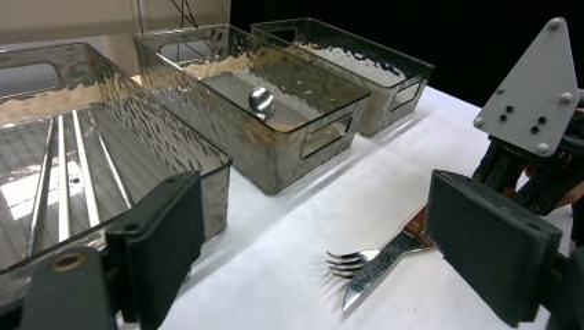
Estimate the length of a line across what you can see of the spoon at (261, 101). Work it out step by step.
True size ≈ 4.0 cm
Opposite edges: (251, 91), (272, 113)
Apparent size = √((272 − 251)² + (113 − 91)²) = 30 px
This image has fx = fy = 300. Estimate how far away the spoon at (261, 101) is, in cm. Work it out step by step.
Depth = focal length × true size ÷ apparent size = 300 × 4.0 ÷ 30 = 40.0 cm
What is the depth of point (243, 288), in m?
0.220
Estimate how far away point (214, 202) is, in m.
0.219
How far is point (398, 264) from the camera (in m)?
0.257
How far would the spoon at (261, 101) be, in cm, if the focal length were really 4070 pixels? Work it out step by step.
Depth = focal length × true size ÷ apparent size = 4070 × 4.0 ÷ 30 = 542.7 cm
